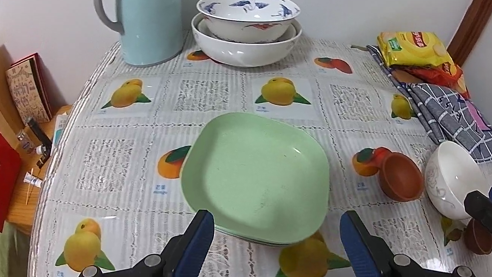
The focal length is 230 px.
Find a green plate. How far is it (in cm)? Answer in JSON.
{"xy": [250, 169], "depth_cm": 25.4}
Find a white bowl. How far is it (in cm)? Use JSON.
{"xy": [453, 174], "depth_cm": 29.6}
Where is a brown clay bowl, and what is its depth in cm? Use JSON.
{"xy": [401, 179], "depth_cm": 28.7}
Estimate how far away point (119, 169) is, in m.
0.235
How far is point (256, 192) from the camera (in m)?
0.240
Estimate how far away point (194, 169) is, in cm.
21.8
